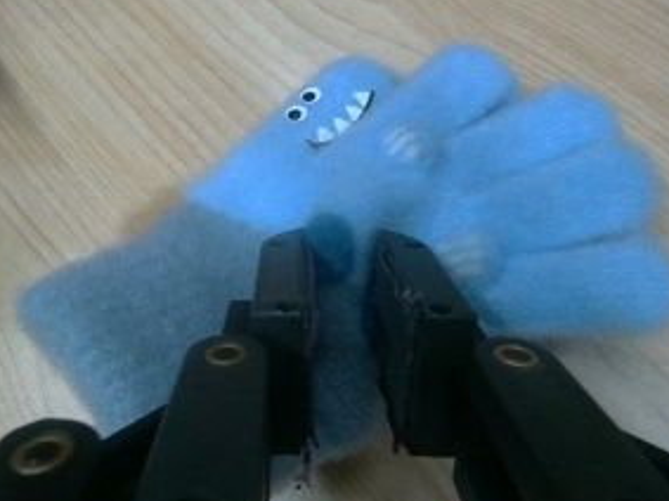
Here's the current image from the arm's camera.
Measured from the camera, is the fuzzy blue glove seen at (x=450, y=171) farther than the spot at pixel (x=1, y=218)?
No
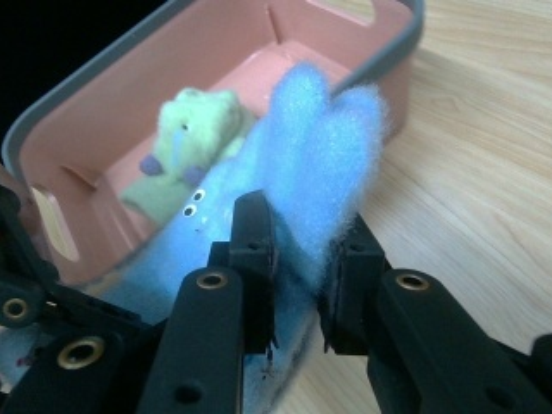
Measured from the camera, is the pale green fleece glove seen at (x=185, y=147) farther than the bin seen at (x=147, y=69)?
No
